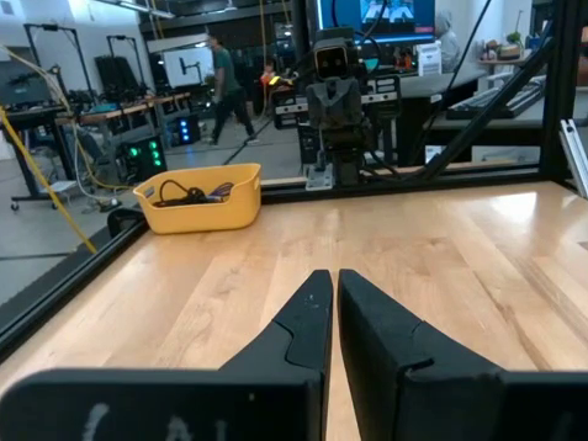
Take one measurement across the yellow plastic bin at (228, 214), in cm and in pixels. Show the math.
True size ≈ 19.3 cm
Edge pixels: (141, 205), (259, 194)
Apparent size = sqrt((259 - 141)^2 + (205 - 194)^2) = 119 px
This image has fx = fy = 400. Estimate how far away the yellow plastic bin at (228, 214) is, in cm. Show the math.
Distance = focal length * true size / apparent size = 400 * 19.3 / 119 = 64.9 cm
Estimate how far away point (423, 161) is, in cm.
106.3
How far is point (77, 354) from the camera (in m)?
0.394
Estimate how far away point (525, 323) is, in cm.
35.8
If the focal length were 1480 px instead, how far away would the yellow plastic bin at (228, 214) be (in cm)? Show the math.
Distance = focal length * true size / apparent size = 1480 * 19.3 / 119 = 240.0 cm
